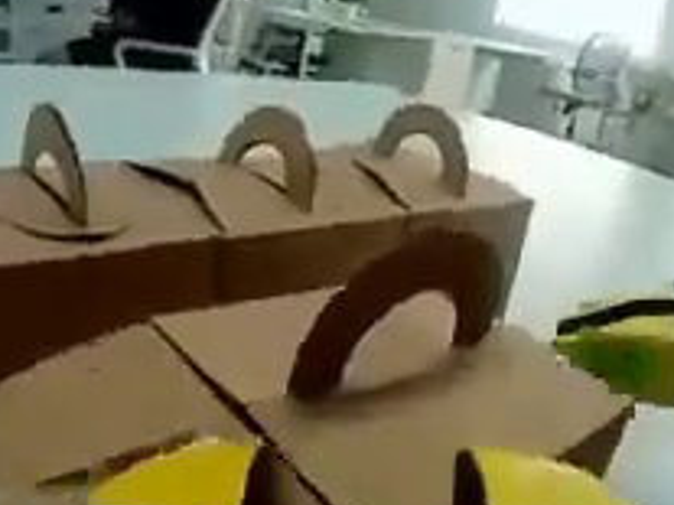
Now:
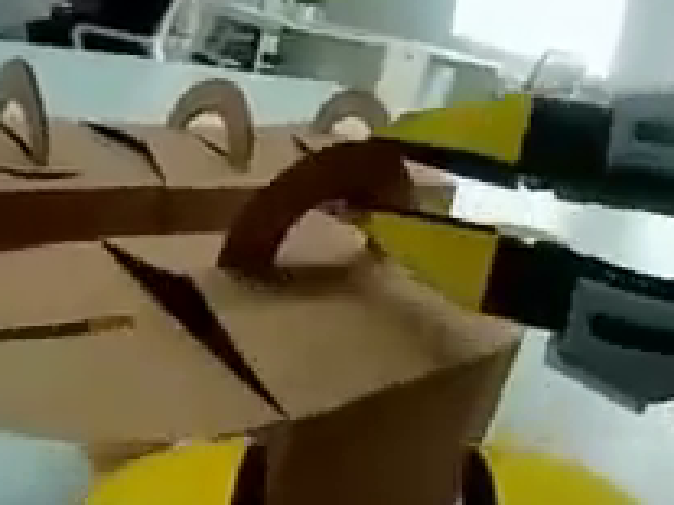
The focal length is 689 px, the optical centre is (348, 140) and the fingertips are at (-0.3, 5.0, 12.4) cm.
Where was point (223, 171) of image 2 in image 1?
[283, 211]
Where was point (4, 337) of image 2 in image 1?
[56, 486]
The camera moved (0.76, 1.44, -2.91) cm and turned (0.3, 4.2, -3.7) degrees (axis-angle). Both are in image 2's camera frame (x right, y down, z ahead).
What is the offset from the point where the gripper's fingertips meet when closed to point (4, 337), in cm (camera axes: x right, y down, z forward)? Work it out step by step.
Match in image 1: (56, 486)
Lens distortion: too large to triangulate
Depth by eye ≈ 13.4 cm
Right of the camera ≈ -7.6 cm
Down from the camera ≈ 4.3 cm
From the fingertips = (right, down, depth) - fingertips = (-7.6, 4.3, 13.4) - (-0.3, 5.0, 12.4) = (-7.3, -0.7, 1.0) cm
Between the fingers? no
